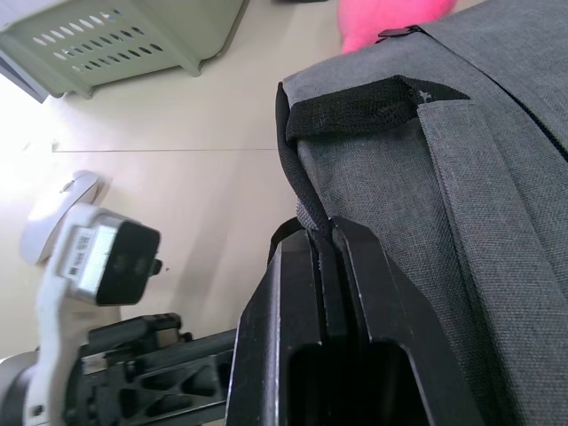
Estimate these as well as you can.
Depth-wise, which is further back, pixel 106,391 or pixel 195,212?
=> pixel 195,212
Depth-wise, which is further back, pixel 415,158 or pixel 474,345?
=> pixel 415,158
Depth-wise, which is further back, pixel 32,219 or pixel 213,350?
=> pixel 32,219
